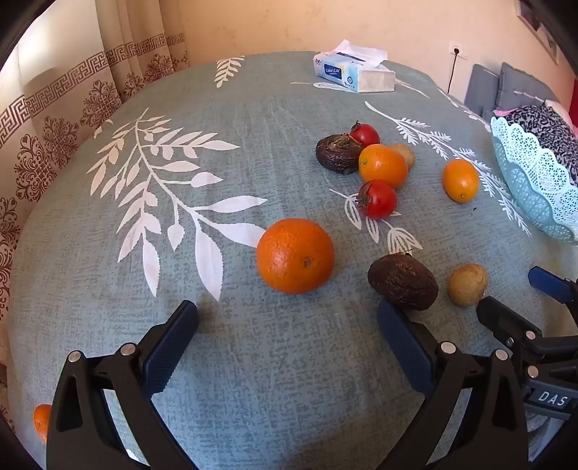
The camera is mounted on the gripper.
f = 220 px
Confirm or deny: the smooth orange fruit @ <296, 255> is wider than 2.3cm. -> Yes
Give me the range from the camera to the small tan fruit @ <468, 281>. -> 9.5cm
